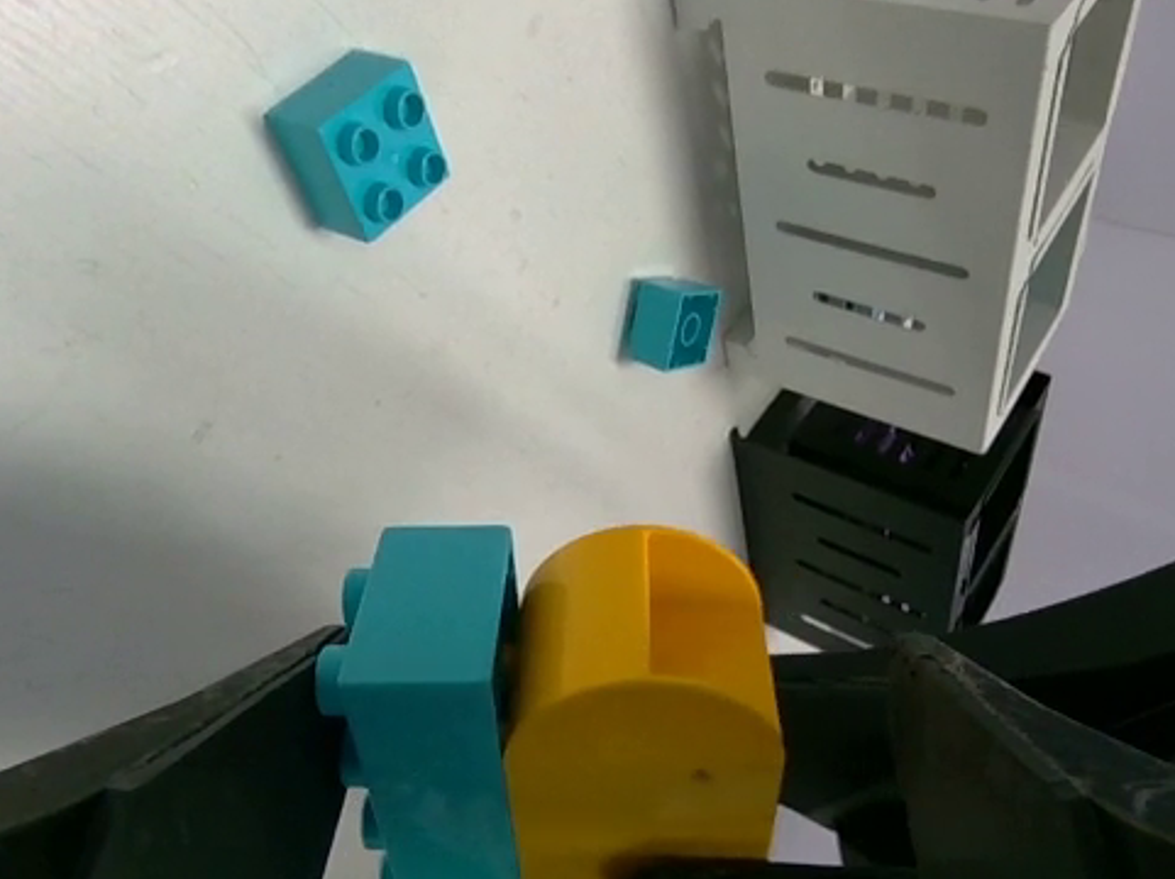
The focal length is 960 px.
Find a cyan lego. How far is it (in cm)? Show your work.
Pixel: (352, 133)
Edges: (296, 178), (429, 111)
Span in the image = sqrt((429 - 296)^2 + (178 - 111)^2) = 149 px
Real span: about 3.6 cm
Depth = focal length * real span / span in the image = 960 * 3.6 / 149 = 23.2 cm
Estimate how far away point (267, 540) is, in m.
0.27
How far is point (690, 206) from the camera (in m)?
0.39
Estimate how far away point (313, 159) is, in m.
0.22
